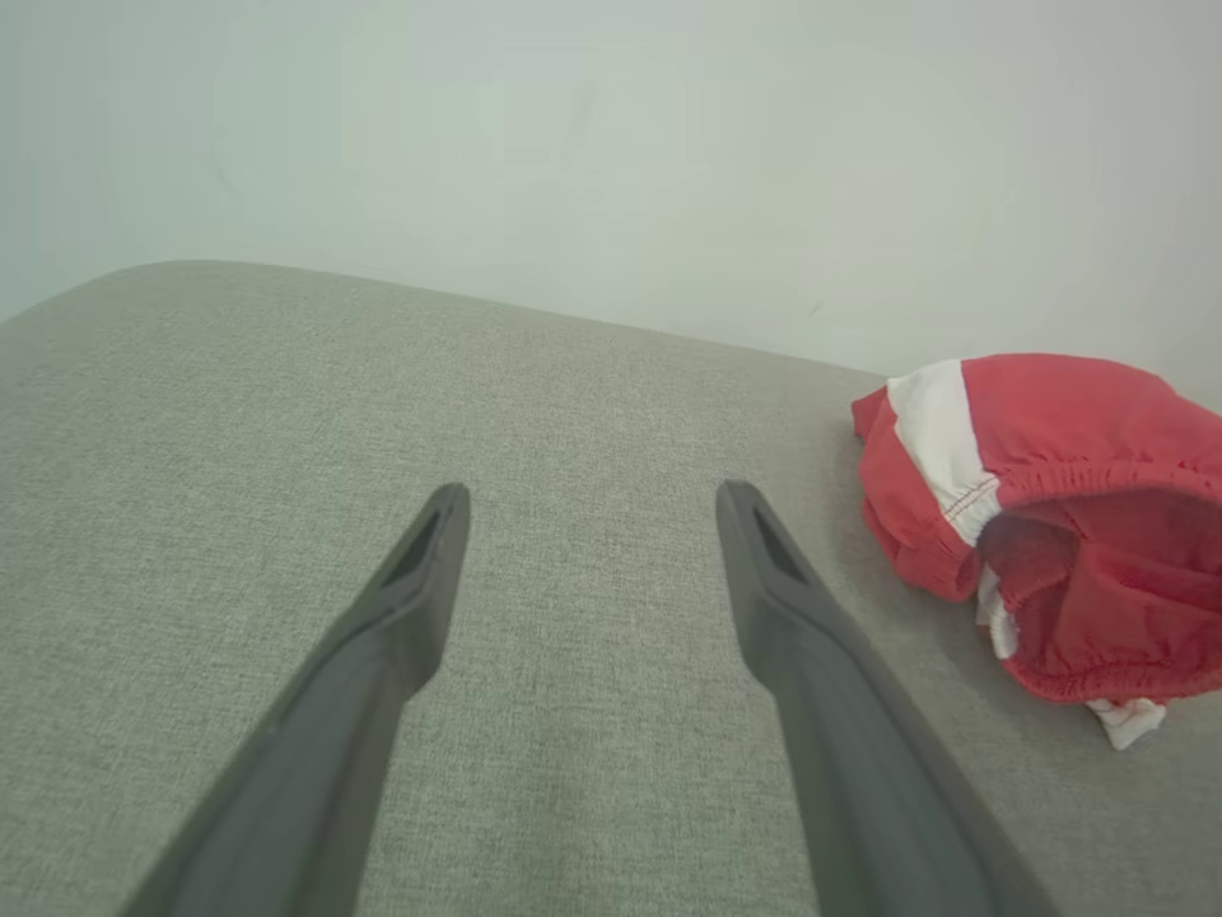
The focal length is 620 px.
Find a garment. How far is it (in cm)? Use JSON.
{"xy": [1069, 492], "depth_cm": 19.2}
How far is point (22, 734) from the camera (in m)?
0.16
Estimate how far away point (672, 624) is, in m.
0.23
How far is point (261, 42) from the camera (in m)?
0.50
